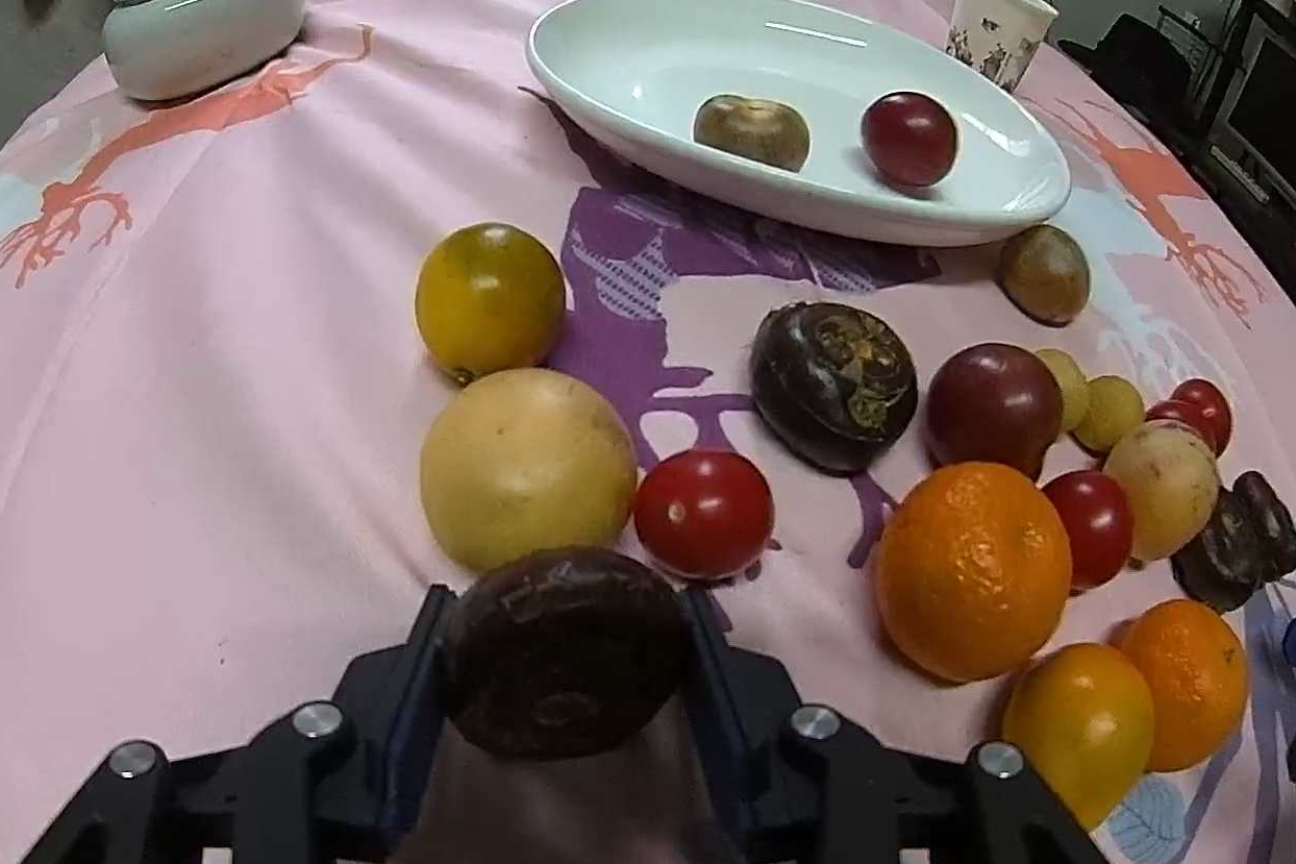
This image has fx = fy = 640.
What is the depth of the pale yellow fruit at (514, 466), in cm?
13.0
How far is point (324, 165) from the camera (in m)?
0.230
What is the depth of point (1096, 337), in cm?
18.5
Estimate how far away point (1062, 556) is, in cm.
10.0
